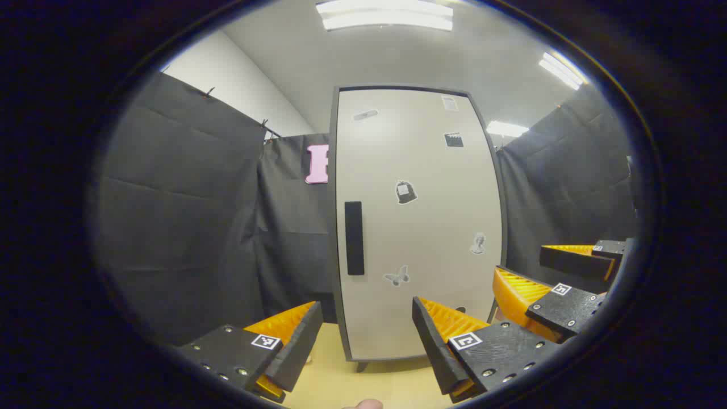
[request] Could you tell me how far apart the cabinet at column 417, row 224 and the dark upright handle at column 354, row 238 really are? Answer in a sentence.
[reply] distance from the cabinet at column 417, row 224 to the dark upright handle at column 354, row 238 is roughly 12.4 centimeters
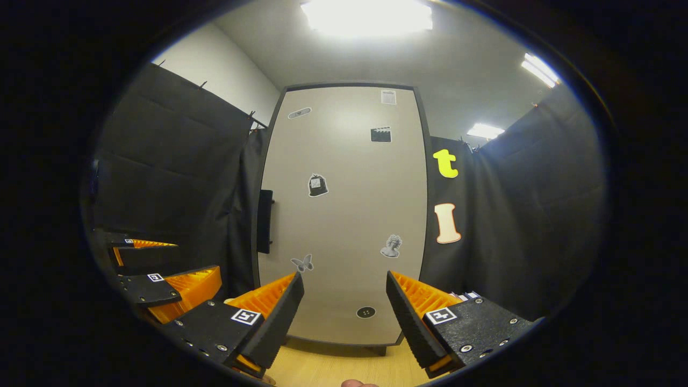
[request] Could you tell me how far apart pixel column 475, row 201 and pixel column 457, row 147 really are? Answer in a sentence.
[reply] distance from pixel column 475, row 201 to pixel column 457, row 147 is roughly 53.2 centimeters
